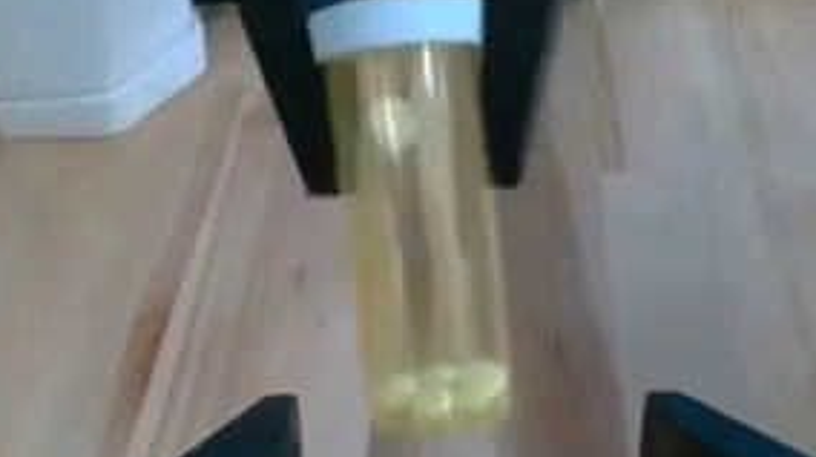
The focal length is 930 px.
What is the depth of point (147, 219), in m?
0.425
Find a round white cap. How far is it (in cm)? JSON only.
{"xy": [395, 21], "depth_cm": 13.9}
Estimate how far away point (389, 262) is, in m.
0.147
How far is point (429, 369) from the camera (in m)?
0.147
